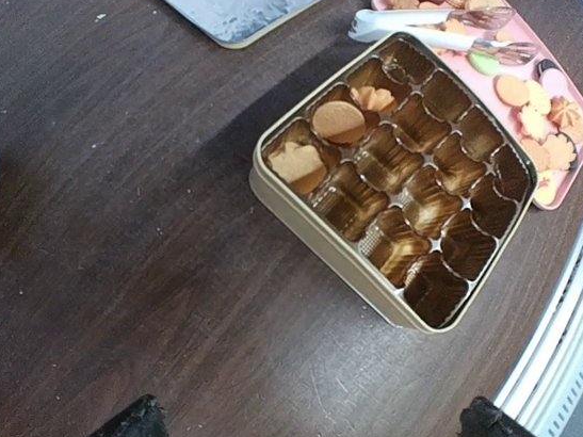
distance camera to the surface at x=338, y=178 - 26.3 centimetres
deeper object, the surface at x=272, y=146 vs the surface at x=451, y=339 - The surface at x=451, y=339
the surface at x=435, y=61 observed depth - 26.7 centimetres
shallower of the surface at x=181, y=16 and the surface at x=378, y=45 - The surface at x=378, y=45
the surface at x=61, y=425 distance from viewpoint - 20.9 centimetres
